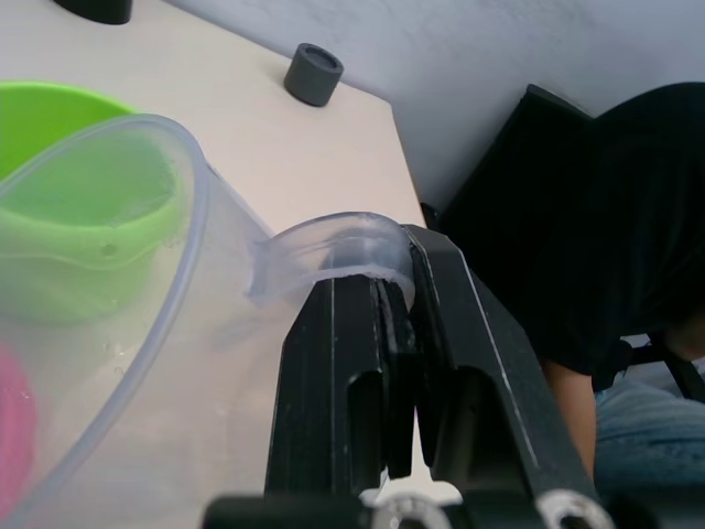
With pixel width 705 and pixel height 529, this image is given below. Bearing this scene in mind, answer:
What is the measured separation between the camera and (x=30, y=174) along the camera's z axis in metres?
0.139

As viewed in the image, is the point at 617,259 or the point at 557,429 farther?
the point at 617,259

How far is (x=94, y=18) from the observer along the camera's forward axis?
1.493ft

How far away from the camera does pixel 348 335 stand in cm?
6.2

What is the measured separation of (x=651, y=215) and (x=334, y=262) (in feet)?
1.878

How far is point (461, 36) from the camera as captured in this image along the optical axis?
651 mm

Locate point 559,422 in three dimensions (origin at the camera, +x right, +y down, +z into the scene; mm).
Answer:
(29, 23, 61)

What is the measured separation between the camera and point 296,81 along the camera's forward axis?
55.5cm

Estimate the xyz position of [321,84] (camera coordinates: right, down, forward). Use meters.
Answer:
(-0.041, -0.227, 0.555)

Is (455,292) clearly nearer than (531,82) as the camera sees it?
Yes

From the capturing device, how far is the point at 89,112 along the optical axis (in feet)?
0.758

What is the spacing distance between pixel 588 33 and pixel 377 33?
0.343 metres

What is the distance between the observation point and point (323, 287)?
0.071 m

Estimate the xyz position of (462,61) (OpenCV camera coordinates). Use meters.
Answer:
(0.173, -0.316, 0.680)

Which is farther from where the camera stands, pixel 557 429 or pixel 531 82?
pixel 531 82

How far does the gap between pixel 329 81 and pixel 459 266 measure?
53.8 centimetres

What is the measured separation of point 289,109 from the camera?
0.555 metres

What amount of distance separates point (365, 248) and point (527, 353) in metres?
0.031

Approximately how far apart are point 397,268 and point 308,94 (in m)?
0.541

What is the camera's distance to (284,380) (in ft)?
0.197

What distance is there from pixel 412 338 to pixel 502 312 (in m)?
0.014
